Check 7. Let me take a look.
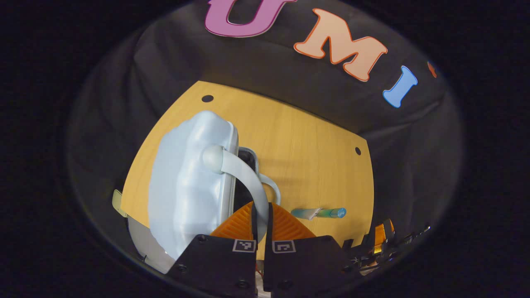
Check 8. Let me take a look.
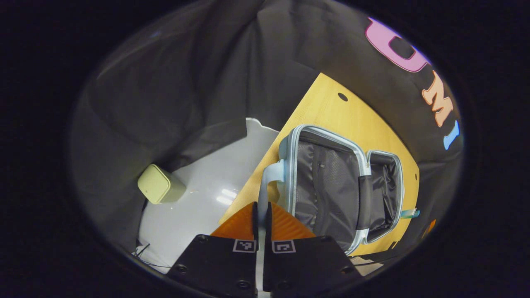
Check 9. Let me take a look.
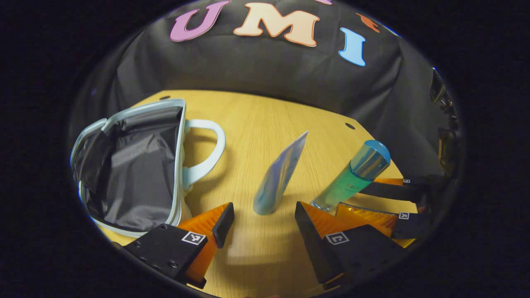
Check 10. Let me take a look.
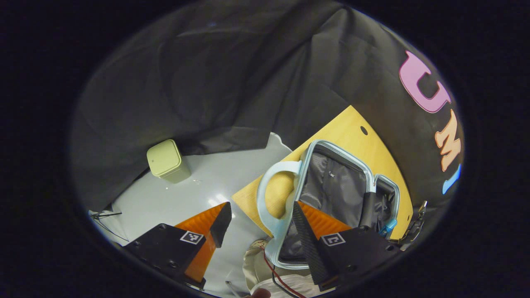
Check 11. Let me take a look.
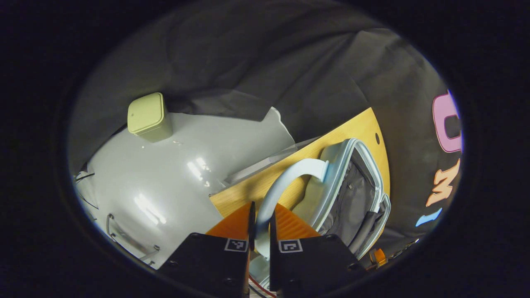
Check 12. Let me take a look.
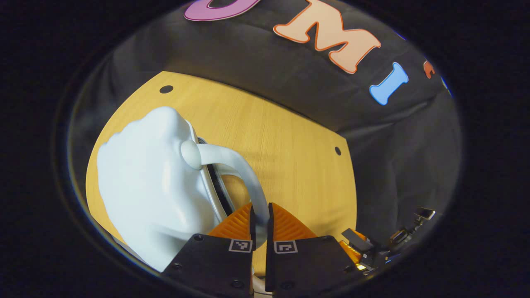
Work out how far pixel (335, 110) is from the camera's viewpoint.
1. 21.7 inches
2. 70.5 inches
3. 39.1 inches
1.

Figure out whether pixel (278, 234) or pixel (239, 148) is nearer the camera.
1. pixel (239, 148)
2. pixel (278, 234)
2.

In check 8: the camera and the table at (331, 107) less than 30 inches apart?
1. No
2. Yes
2.

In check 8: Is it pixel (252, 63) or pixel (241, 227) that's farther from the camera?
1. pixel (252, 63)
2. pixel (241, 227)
1.

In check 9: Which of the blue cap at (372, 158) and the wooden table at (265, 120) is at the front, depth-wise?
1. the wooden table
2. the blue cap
2.

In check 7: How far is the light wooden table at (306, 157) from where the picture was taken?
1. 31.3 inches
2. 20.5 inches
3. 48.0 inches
2.

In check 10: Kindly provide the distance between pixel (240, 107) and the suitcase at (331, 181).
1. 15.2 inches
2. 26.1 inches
2.

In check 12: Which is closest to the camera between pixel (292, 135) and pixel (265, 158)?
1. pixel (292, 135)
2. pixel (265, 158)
2.

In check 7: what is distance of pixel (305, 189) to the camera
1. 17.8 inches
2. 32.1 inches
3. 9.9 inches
1.

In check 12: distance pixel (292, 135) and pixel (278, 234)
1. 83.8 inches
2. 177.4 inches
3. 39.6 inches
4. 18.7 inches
4.

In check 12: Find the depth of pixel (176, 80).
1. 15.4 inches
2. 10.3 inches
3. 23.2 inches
1.

